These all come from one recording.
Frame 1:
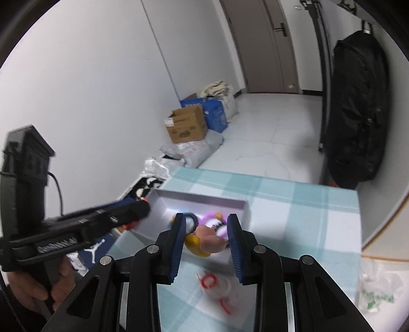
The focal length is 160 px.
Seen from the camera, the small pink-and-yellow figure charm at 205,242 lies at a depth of 11 cm.
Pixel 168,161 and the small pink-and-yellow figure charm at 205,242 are 105 cm apart.
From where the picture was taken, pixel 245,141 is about 125 cm away.
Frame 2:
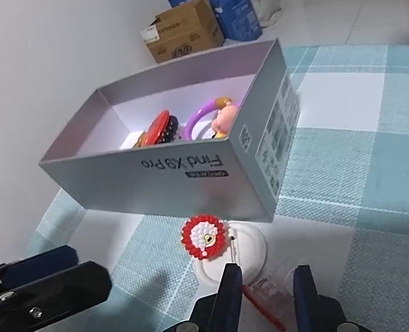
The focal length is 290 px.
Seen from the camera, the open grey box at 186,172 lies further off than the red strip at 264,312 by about 3 cm.
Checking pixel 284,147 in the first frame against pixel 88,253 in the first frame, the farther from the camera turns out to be pixel 284,147 in the first frame.
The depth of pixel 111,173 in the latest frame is 17 cm.
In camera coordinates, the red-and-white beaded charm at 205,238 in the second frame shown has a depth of 14 cm.
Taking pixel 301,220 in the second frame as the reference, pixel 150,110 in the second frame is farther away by 12 cm.
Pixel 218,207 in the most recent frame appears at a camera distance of 16 cm.
